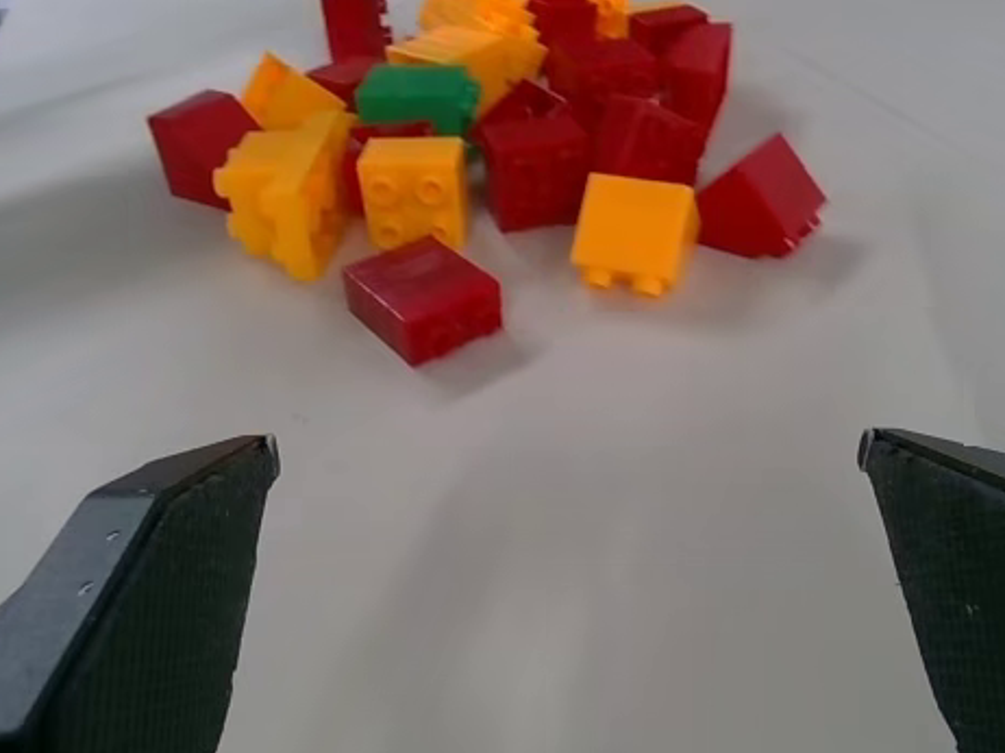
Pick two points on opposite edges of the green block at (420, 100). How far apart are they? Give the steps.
Real size ≈ 4.3 cm
Edges: (355, 100), (477, 100)
Size in pixels = 477 - 355 = 122 px
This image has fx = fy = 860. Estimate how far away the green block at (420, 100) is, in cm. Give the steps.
Distance = focal length * real size / size in pixels = 860 * 4.3 / 122 = 30.3 cm
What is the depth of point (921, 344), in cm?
23.4
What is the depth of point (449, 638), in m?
0.168
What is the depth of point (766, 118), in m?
0.360
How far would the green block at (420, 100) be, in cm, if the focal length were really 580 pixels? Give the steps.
Distance = focal length * real size / size in pixels = 580 * 4.3 / 122 = 20.4 cm
